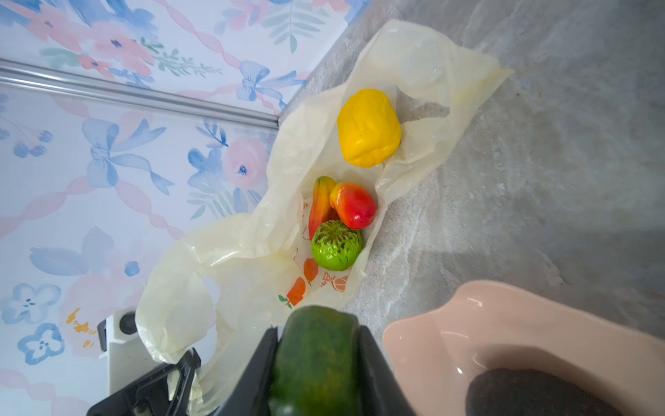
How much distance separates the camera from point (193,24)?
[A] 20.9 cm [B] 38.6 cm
[B]
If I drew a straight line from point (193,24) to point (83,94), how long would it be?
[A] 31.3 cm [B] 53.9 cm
[A]
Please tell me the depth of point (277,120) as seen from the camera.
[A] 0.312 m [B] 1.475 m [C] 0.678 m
[C]
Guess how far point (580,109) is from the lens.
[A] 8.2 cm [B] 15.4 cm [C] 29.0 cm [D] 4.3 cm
[B]
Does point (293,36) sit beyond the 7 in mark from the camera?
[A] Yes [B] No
[A]
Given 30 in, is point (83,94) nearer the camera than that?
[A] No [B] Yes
[B]
